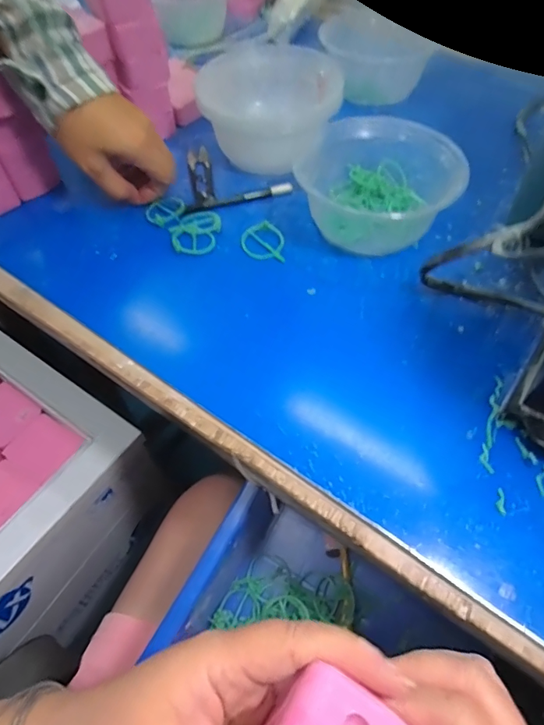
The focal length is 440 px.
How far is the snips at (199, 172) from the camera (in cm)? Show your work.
Endpoints: (197, 149), (206, 205)
Actual size ~ 5.7 cm
Size in pixels = sqrt((206 - 197)**2 + (205 - 149)**2) = 57 px
Distance = focal length * actual size / size in pixels = 440 * 5.7 / 57 = 44.0 cm
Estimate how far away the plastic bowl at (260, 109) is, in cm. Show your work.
Endpoints: (195, 97), (343, 97)
Actual size ~ 15.0 cm
Size in pixels = 343 - 195 = 148 px
Distance = focal length * actual size / size in pixels = 440 * 15.0 / 148 = 44.6 cm
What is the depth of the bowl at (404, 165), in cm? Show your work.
Endpoints: (293, 174), (470, 174)
Actual size ~ 15.5 cm
Size in pixels = 470 - 293 = 177 px
Distance = focal length * actual size / size in pixels = 440 * 15.5 / 177 = 38.5 cm
